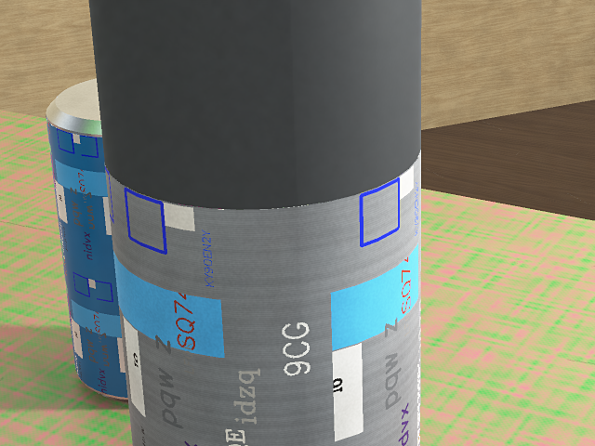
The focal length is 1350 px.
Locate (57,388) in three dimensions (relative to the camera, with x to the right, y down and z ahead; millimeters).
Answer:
(-100, 69, 561)

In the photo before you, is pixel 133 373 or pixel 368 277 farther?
pixel 133 373

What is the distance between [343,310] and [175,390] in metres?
0.052

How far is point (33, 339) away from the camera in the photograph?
601 millimetres

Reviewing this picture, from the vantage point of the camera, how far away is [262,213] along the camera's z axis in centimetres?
33.6

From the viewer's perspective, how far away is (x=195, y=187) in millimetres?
337

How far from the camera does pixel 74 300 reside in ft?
1.771

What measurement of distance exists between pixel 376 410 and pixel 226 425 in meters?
0.042

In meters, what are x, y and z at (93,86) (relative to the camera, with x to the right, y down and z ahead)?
(-0.081, -0.054, 0.537)

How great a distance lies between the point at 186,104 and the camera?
1.076 feet

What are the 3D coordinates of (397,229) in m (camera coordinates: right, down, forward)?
(0.027, 0.002, 0.358)

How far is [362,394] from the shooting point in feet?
1.204

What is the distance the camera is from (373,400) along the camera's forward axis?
1.215 feet

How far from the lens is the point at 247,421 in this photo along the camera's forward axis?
0.361m

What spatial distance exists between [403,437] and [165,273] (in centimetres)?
8.8

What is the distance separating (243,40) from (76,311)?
0.816ft

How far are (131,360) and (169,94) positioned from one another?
0.293ft

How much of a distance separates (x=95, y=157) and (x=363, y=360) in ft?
0.584

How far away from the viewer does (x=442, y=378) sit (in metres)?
0.558
